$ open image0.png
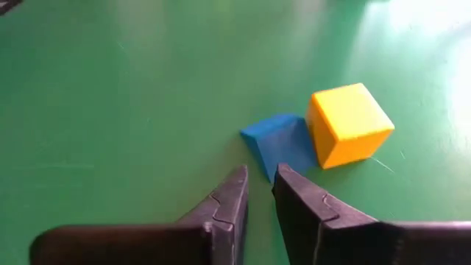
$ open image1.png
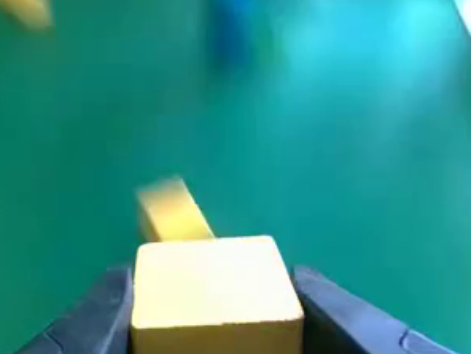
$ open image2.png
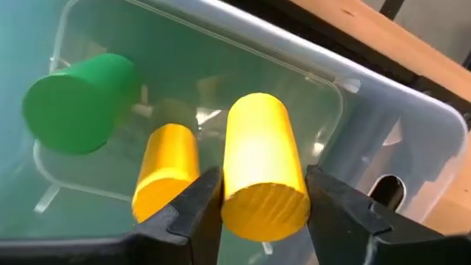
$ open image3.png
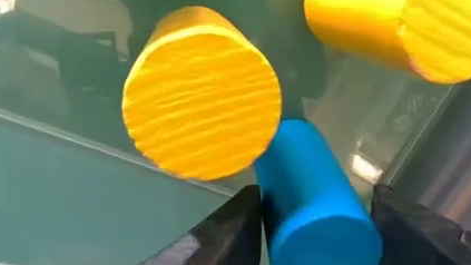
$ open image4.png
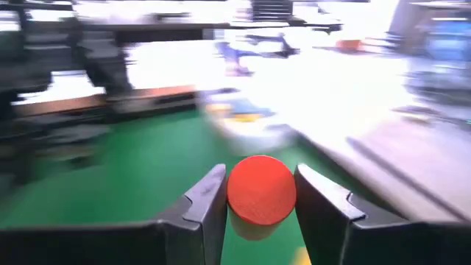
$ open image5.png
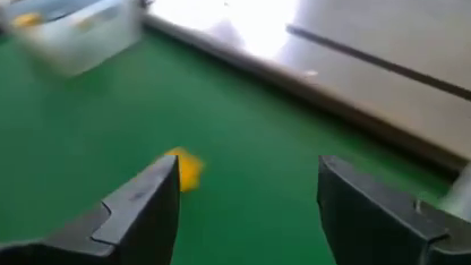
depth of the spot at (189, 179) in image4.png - 41.0 cm.
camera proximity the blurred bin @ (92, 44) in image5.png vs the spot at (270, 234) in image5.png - The spot at (270, 234) in image5.png.
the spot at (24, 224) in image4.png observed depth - 32.2 cm.
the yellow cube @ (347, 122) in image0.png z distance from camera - 11.0 cm.
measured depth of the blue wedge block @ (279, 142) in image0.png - 12.7 cm.
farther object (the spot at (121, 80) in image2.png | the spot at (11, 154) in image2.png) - The spot at (11, 154) in image2.png.
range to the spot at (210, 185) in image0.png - 12.8 cm.
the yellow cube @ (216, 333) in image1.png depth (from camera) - 8.4 cm.
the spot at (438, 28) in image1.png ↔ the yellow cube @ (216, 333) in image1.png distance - 46.1 cm.
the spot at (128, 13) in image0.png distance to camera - 22.8 cm.
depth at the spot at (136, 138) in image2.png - 17.9 cm.
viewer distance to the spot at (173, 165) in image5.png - 9.6 cm.
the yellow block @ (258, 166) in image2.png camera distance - 9.0 cm.
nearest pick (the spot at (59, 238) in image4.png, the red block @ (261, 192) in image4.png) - The spot at (59, 238) in image4.png.
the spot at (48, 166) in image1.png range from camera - 33.7 cm.
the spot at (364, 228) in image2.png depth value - 6.1 cm.
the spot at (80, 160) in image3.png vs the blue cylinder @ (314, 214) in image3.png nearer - The blue cylinder @ (314, 214) in image3.png.
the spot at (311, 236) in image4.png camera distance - 8.2 cm.
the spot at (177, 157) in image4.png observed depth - 45.8 cm.
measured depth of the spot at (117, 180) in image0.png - 13.2 cm.
